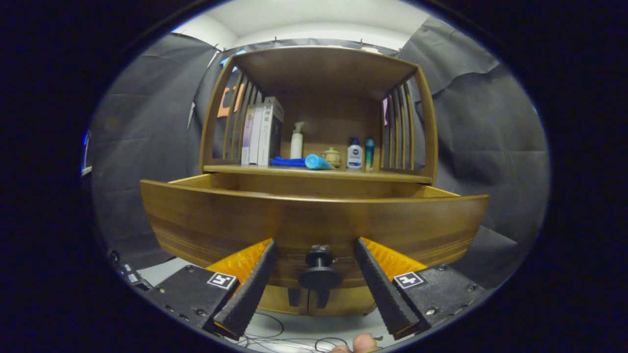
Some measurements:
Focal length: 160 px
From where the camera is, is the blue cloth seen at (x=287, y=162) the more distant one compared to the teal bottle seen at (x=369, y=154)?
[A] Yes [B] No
B
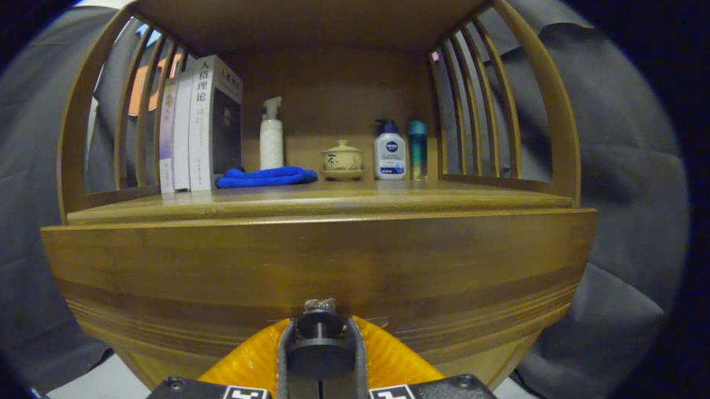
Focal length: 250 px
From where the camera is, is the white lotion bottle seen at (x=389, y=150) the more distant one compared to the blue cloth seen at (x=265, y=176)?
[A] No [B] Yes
B
